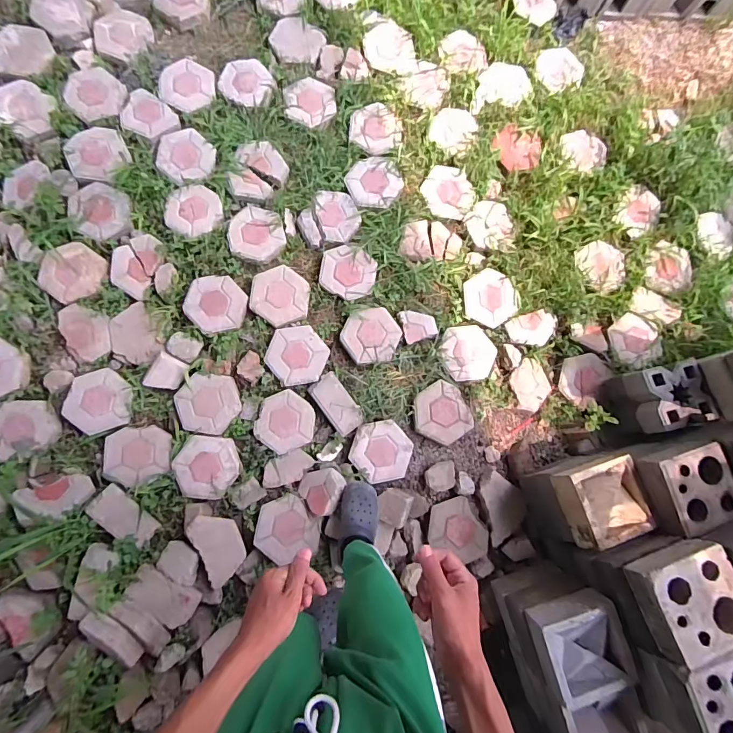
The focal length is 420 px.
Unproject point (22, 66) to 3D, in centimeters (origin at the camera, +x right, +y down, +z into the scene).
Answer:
(-119.7, -104.3, 145.0)

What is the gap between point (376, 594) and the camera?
748mm

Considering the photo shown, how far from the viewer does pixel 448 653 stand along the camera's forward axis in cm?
46.0

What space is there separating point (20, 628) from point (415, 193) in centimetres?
184.9

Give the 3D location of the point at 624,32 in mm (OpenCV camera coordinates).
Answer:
(1042, -1351, 1687)

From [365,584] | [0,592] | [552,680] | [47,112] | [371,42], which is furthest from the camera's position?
[371,42]

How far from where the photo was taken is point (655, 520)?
111.0 centimetres

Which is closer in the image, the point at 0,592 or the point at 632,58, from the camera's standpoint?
the point at 0,592

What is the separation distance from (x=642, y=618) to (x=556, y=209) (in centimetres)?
128.3

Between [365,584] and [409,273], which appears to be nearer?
[365,584]

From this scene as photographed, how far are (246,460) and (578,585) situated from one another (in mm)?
1056

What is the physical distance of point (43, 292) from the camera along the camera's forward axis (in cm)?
136.0

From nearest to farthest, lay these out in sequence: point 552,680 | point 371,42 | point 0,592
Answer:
point 552,680
point 0,592
point 371,42

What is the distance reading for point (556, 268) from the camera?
1.490m

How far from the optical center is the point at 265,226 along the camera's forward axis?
148.8cm

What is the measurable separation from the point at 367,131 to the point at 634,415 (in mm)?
1361

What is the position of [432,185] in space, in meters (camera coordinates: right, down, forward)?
(0.242, -0.658, 1.520)

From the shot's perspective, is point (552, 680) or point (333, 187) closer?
point (552, 680)

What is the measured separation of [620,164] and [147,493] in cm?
198.9

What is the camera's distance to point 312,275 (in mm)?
1482

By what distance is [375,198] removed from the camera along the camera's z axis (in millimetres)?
1497

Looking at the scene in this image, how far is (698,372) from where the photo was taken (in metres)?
1.321

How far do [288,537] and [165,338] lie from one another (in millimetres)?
770
